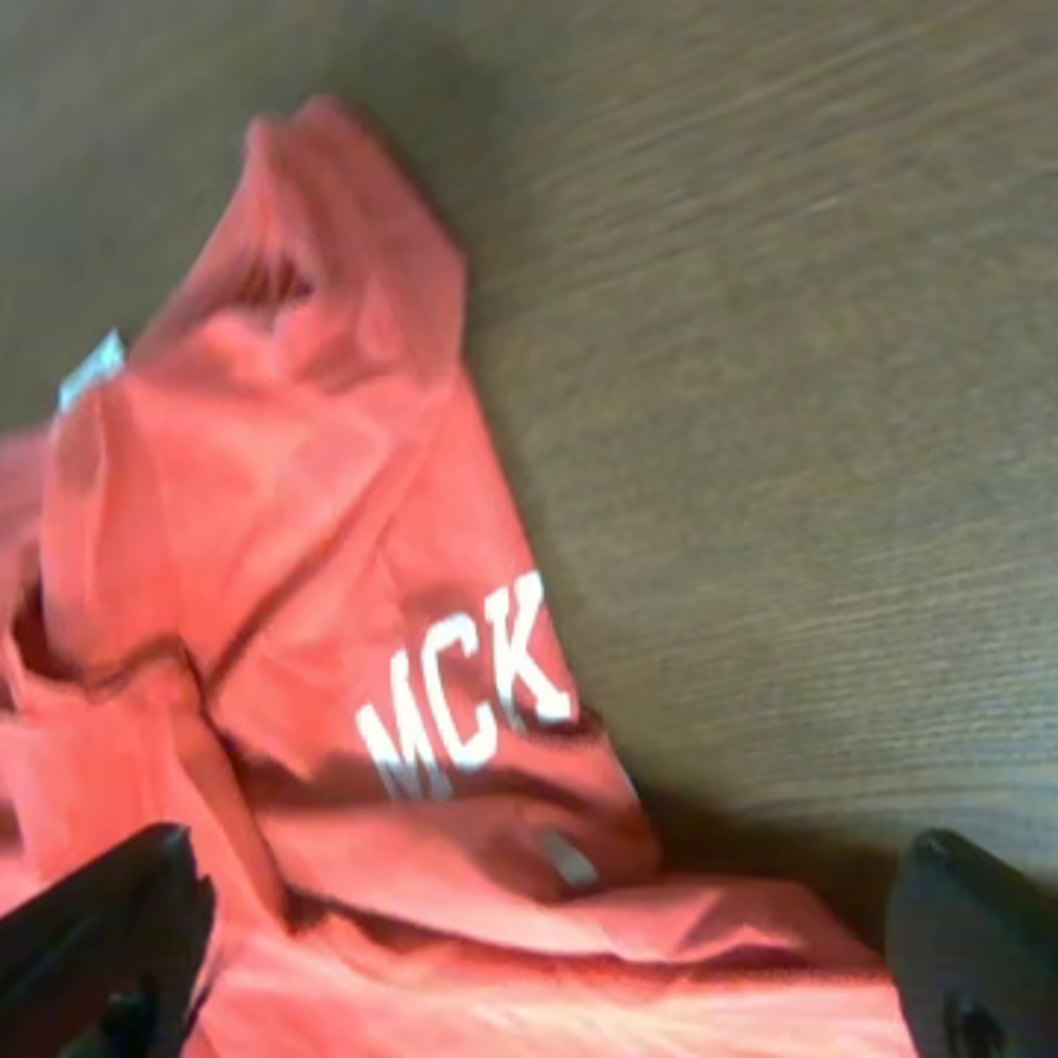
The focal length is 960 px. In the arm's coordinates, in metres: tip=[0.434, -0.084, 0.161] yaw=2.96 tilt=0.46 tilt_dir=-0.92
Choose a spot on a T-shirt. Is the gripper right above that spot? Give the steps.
T-shirt: pixel (292, 559)
Going straight down, the gripper lands at: (770, 586)
Error right in the image ≈ -0.134 m
Error up in the image ≈ 0.001 m
Image right, in the arm's axes = (cos(yaw), sin(yaw)) = (cos(2.96), sin(2.96)) = (-0.984, 0.181)
Image up, in the arm's axes = (-sin(yaw), cos(yaw)) = (-0.181, -0.984)
Move = error right × image right + error up × image up = -0.134 × (-0.984, 0.181) + 0.001 × (-0.181, -0.984) = (0.132, -0.025) m
Target = tip + move = (0.434, -0.084) + (0.132, -0.025) = (0.566, -0.109) m
Length of the move = √(0.132² + (-0.025)²) = 0.134 m
Lined up (within 0.02 m)? 0.134 ≥ 0.02, so no
